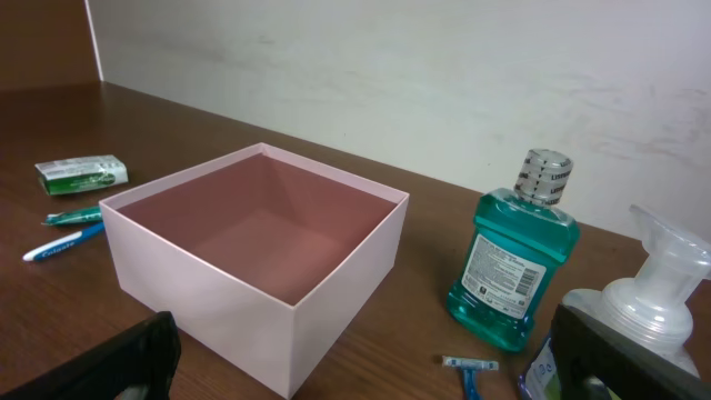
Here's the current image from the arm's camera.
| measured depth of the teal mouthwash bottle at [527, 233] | 27 cm |
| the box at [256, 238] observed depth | 42 cm |
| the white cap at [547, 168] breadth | 3 cm |
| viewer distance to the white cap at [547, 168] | 25 cm |
